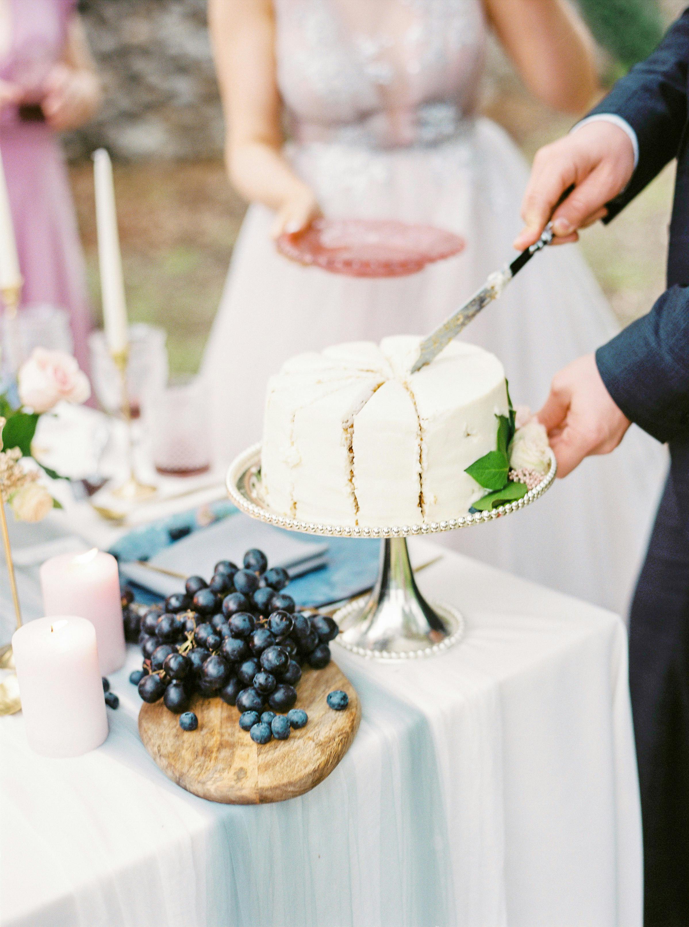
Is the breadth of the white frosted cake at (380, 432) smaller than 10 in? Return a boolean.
true
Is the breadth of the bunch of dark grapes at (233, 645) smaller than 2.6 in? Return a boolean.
false
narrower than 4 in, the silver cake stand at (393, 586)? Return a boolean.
false
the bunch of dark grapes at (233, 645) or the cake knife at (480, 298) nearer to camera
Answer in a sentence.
The bunch of dark grapes at (233, 645) and the cake knife at (480, 298) differ in depth, and the closer of them is the bunch of dark grapes.
